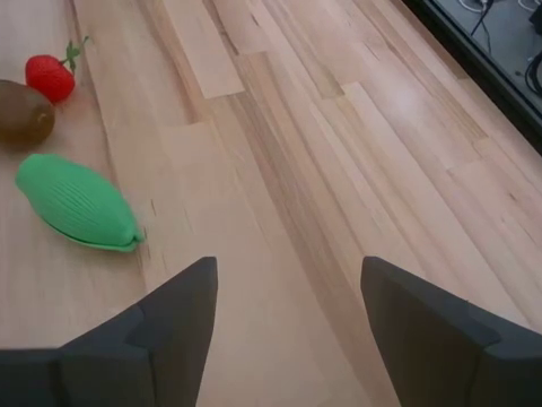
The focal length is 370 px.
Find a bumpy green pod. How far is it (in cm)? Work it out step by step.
Position in the image: (78, 202)
Opposite edges: (22, 165), (138, 243)
Size in the image = √((138 − 22)² + (243 − 165)²) = 140 px
True size ≈ 9.3 cm
Distance from the camera = focal length × true size ÷ size in the image = 370 × 9.3 ÷ 140 = 24.6 cm
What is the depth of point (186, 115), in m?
0.33
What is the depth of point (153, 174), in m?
0.30
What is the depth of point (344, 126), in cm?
34.7
